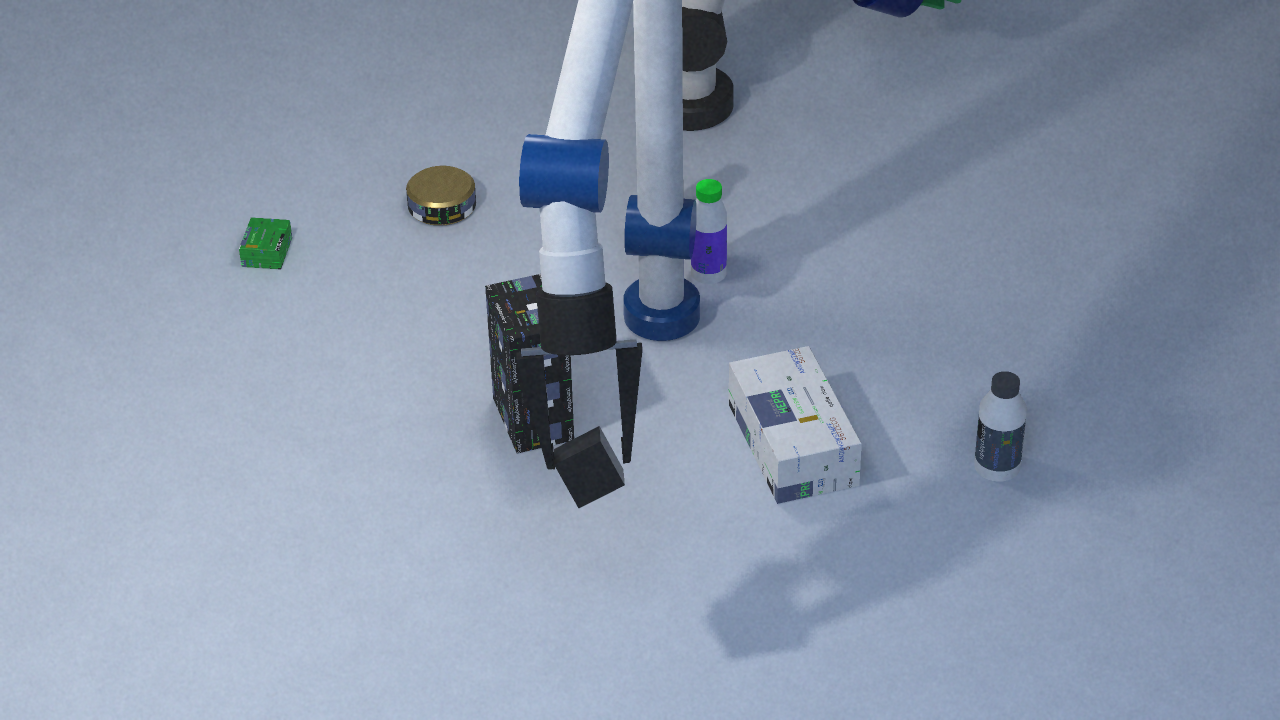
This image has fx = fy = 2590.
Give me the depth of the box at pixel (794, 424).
2.81 meters.

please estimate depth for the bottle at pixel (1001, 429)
2.78 meters.

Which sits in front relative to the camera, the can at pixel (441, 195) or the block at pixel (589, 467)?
The block.

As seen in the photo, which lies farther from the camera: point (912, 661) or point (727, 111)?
Point (727, 111).

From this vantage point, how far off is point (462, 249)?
3.15 meters.

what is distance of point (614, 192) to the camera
3.24 meters.

